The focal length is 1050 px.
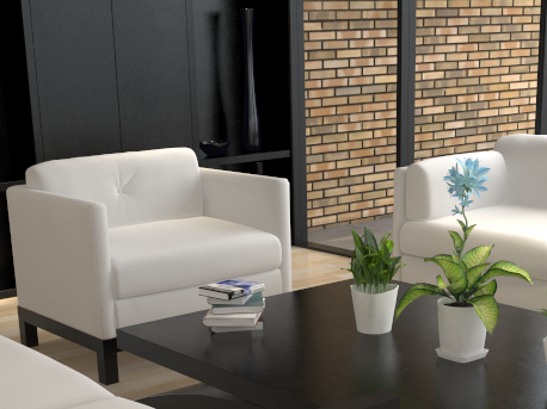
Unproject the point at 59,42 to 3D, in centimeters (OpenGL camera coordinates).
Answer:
(-117, 87, -594)

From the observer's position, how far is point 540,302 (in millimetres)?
4387

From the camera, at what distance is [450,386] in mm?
3054

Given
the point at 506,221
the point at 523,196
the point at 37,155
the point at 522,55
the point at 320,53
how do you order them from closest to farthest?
the point at 506,221, the point at 523,196, the point at 522,55, the point at 37,155, the point at 320,53

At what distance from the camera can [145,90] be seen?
6.30 m

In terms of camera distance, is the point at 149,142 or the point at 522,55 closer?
the point at 522,55

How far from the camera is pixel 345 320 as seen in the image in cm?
383

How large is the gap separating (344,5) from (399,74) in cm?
65

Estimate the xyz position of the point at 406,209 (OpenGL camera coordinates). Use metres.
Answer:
(0.62, -0.03, -4.97)

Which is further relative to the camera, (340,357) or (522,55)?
(522,55)

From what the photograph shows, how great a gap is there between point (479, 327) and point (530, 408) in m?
0.46

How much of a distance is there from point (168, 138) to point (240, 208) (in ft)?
5.26

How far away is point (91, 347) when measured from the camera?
4.32 meters

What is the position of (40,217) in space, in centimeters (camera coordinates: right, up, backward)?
(-100, -6, -453)

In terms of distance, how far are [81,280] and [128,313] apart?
0.23m

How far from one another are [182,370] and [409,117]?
313cm

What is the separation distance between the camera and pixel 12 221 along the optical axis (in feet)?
15.6

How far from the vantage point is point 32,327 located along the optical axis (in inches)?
191

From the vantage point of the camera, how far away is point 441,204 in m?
4.91

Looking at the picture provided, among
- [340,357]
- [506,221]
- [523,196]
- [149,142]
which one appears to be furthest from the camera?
[149,142]

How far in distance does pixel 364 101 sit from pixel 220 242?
2.24 m

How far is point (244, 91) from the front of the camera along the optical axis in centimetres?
717
